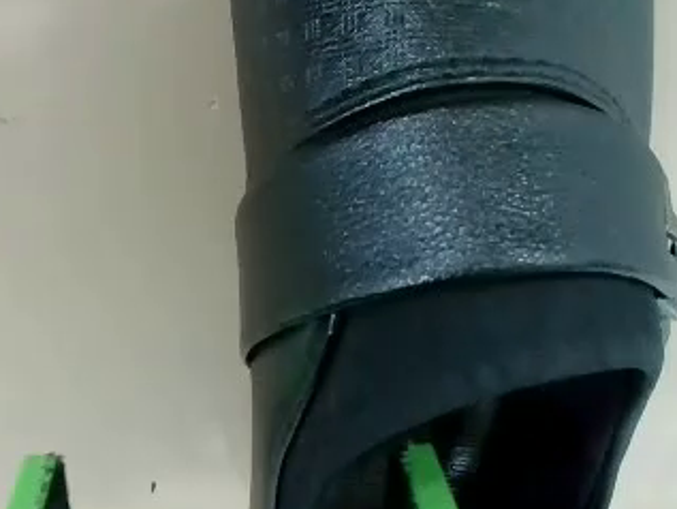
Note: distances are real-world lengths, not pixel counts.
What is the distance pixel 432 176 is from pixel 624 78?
4.1cm

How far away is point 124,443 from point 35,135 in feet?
0.294

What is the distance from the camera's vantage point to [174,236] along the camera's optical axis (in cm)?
17.7

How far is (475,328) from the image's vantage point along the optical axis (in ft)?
0.304

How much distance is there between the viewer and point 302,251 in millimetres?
99

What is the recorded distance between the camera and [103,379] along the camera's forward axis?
0.628 ft

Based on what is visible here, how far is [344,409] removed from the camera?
98mm

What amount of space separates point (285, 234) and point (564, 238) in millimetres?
36

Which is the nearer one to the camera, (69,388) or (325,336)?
(325,336)

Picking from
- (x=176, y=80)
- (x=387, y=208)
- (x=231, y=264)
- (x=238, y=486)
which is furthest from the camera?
(x=238, y=486)

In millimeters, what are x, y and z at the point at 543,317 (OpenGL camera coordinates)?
(25, -8, -93)

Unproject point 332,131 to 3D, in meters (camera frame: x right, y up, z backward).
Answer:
(-0.001, 0.016, -0.100)

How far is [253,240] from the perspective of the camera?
109mm

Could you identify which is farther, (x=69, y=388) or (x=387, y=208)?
(x=69, y=388)

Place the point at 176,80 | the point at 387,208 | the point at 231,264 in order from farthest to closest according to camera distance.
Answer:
1. the point at 231,264
2. the point at 176,80
3. the point at 387,208

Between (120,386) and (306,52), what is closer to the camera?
(306,52)

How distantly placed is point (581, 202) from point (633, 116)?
0.091 feet

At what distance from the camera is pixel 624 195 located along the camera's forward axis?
98 millimetres

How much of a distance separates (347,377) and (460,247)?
0.072 feet

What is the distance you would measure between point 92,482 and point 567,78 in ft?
0.560

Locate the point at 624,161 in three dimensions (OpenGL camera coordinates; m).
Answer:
(0.039, 0.012, -0.100)

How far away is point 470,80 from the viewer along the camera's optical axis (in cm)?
9.7

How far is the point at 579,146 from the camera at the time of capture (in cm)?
9.6
